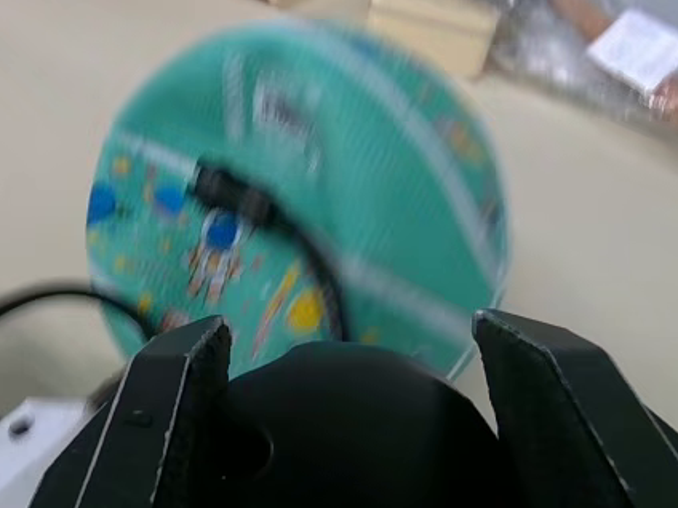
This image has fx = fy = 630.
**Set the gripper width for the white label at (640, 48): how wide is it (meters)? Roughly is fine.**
0.06 m.

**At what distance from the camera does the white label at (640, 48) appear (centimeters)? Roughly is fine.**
47 cm.

